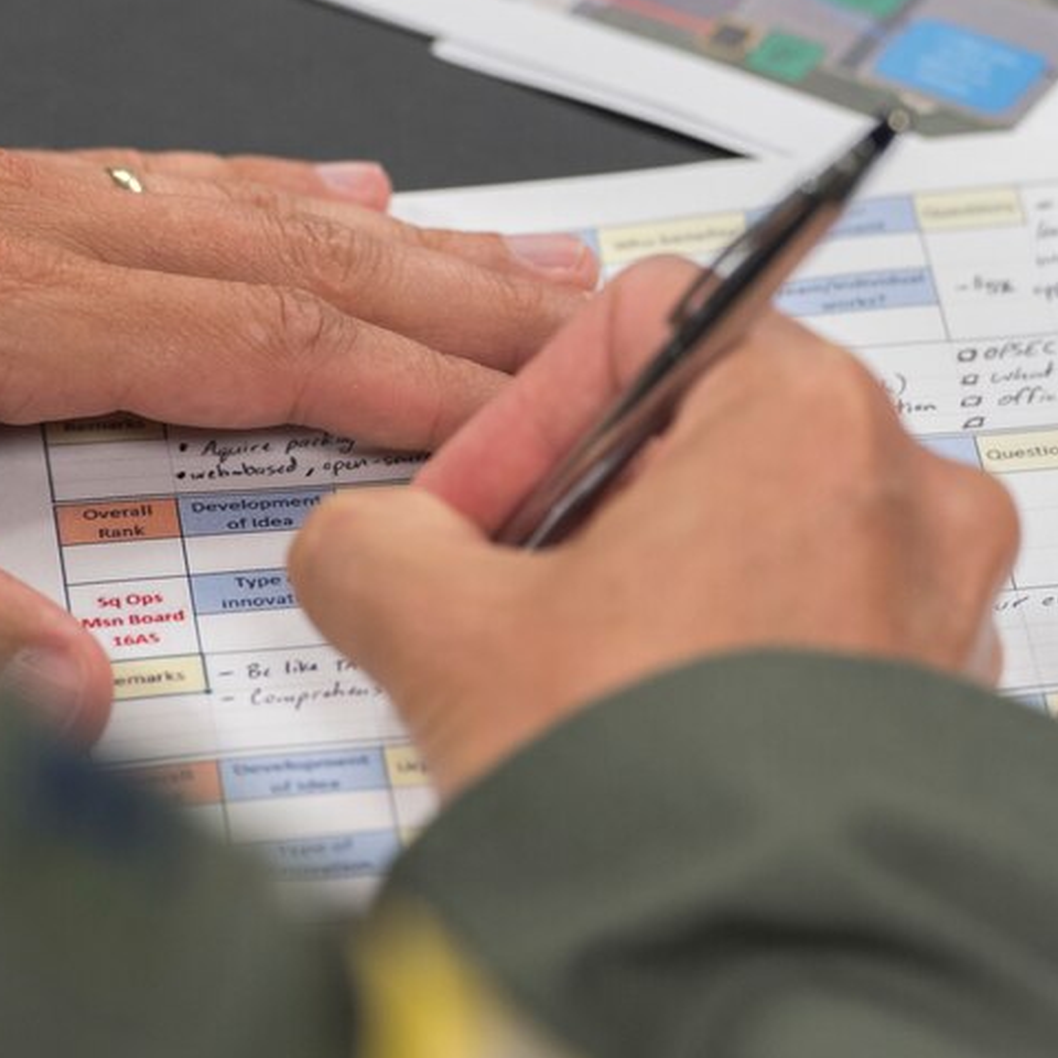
Question: Tell me how wide the black pen is. Use a full sentence.
Answer: Side to side, the width of the black pen is about 1.0 cm.

Question: Along the viewing direction, how far away is the black pen? Use a full sentence.
Answer: The picture puts the black pen at a depth of 56.8 cm.

